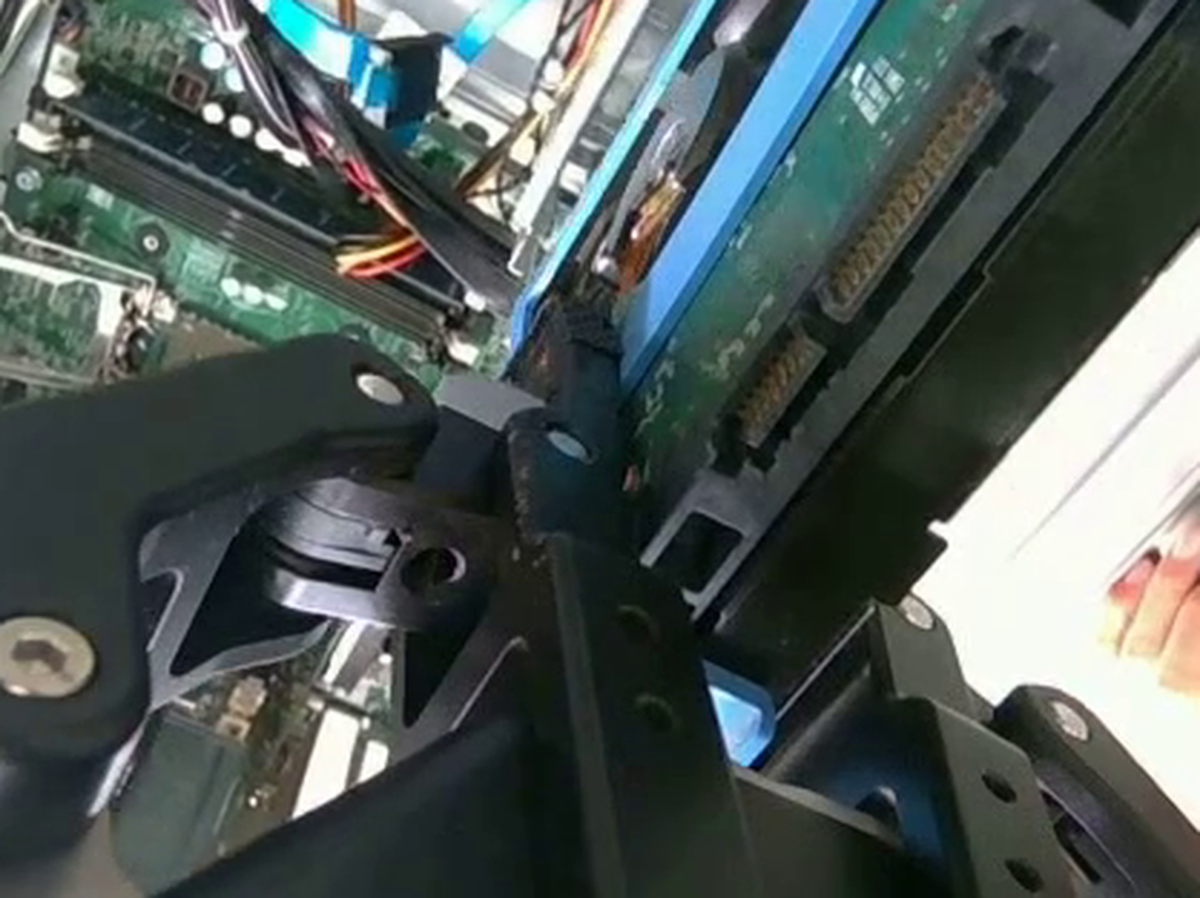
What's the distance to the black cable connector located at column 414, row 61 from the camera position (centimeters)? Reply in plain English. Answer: The black cable connector located at column 414, row 61 lies at roughly 19.7 cm from the camera.
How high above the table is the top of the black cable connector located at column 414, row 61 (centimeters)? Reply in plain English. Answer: The top of the black cable connector located at column 414, row 61 is 18.4 cm above the table.
